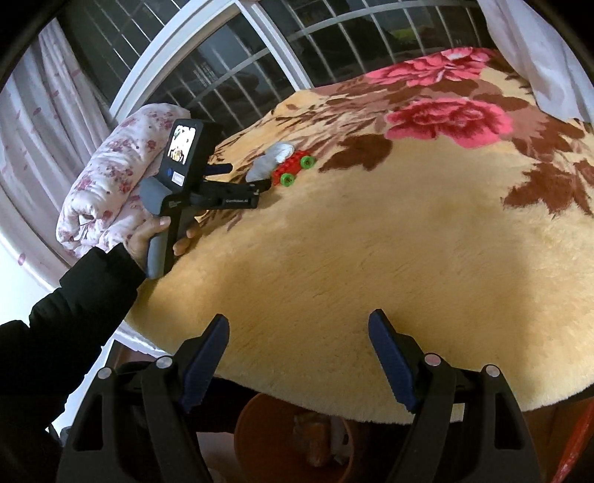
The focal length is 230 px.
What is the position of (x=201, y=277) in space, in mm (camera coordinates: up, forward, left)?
(-22, 231, 106)

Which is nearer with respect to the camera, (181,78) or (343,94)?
(343,94)

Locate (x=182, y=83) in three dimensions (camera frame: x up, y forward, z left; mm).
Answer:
(748, 671, 504)

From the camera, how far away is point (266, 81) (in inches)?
25.60

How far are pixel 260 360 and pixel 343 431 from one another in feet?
1.345

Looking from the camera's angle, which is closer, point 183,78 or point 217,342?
point 217,342

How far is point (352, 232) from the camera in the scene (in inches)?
7.13

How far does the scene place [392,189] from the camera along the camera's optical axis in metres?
0.207

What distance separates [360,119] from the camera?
33.5 centimetres

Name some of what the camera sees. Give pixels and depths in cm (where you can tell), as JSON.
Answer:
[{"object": "tissue", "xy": [269, 160], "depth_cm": 33.4}, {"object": "white curtain", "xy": [538, 48]}, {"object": "folded floral quilt", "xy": [111, 178], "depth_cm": 43.9}, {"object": "barred window", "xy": [260, 56]}, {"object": "orange bin", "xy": [260, 427], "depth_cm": 38.1}, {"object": "car", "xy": [293, 167], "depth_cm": 31.5}]

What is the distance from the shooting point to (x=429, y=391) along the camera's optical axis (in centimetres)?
5.6

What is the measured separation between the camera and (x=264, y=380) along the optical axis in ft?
0.486

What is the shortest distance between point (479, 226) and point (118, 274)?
391 mm

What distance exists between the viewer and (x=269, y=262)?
194 mm

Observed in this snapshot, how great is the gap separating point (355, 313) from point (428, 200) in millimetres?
118

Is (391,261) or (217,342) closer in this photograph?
(217,342)

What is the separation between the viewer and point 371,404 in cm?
10.5

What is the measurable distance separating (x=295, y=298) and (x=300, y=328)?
0.89 inches
